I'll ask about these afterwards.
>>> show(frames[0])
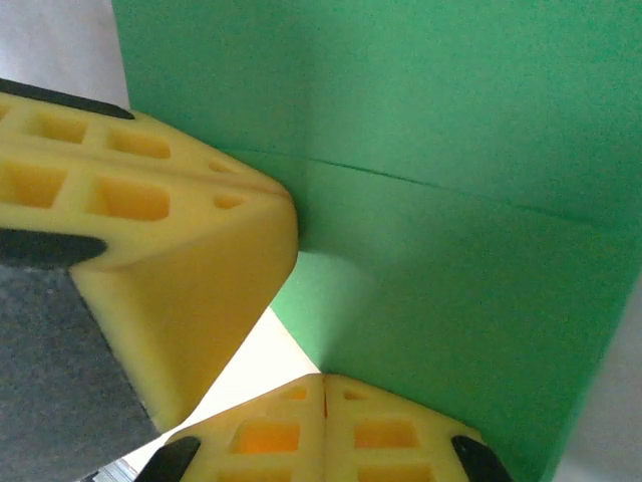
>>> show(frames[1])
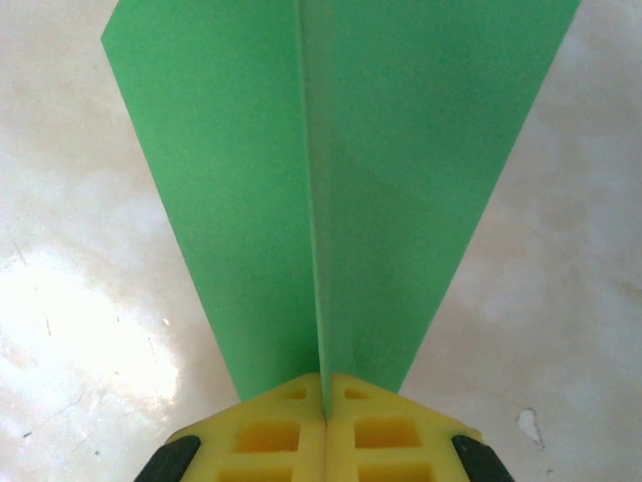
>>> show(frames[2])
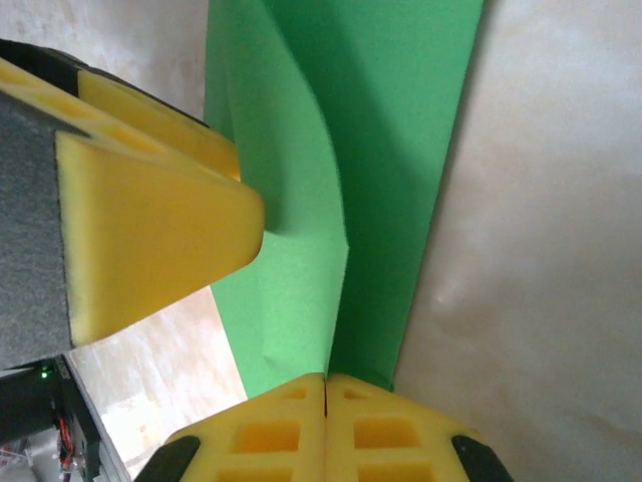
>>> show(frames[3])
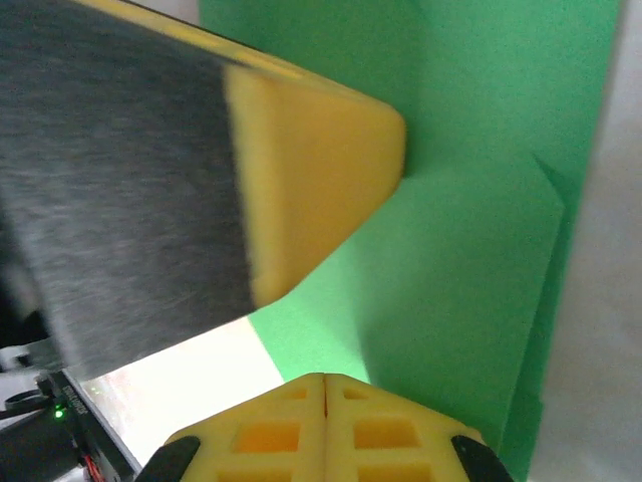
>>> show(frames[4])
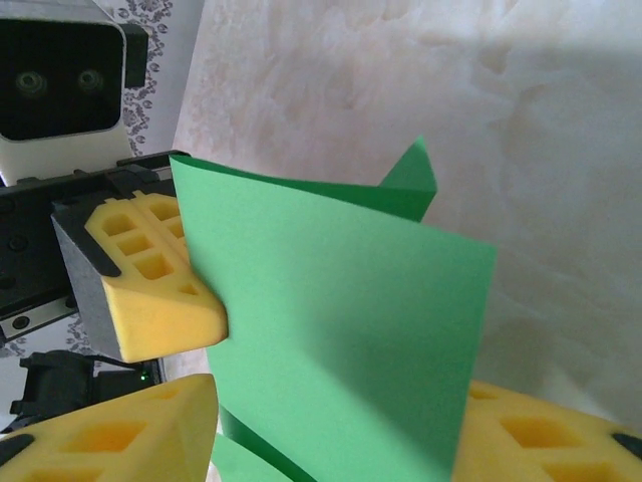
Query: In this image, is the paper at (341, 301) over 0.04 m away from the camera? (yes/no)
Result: yes
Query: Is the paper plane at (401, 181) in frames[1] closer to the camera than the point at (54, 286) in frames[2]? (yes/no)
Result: no
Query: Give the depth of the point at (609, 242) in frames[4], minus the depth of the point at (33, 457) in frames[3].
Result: -0.232 m
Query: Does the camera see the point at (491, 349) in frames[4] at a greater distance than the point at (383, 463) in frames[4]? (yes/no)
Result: yes
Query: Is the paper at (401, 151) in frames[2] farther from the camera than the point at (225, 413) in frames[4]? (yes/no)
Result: no
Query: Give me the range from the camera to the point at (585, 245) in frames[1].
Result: 0.101 m
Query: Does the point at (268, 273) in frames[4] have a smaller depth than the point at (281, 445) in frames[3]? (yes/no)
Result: no
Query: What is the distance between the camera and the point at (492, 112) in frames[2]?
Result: 0.070 m
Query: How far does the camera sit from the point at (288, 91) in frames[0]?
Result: 0.066 m
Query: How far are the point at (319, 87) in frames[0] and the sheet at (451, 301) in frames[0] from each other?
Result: 0.040 m
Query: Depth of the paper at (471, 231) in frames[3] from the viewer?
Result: 0.075 m
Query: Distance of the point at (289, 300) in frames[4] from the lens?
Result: 0.097 m
